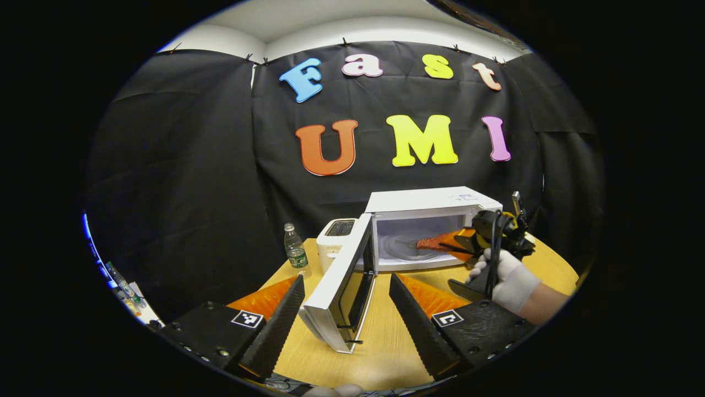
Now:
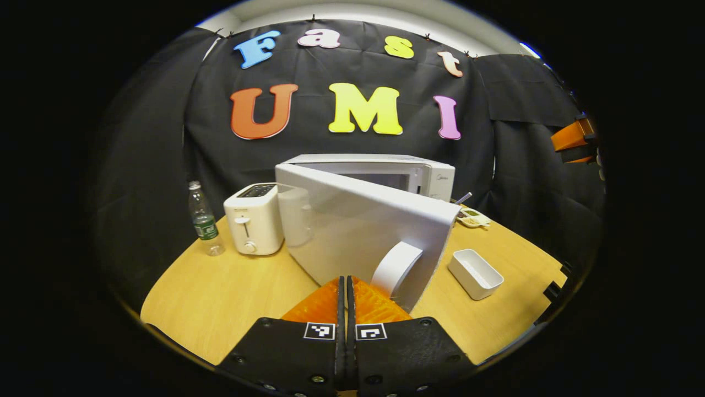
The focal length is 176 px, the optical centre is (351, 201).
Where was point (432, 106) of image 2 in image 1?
[481, 128]
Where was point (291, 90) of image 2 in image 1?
[352, 126]
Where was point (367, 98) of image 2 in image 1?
[422, 129]
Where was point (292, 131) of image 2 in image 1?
[359, 167]
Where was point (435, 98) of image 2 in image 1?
[483, 119]
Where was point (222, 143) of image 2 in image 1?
[296, 179]
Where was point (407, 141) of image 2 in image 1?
[463, 168]
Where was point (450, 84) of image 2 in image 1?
[493, 100]
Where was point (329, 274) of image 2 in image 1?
hidden
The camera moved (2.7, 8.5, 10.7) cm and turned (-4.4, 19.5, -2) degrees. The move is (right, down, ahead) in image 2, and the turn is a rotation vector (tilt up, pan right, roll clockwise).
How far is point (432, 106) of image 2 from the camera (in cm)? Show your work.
Same point in image 1: (481, 128)
Lens distortion: too large to triangulate
Estimated depth ≈ 72.5 cm
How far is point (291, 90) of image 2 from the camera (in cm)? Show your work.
Same point in image 1: (352, 126)
Lens distortion: too large to triangulate
Estimated depth ≈ 58.9 cm
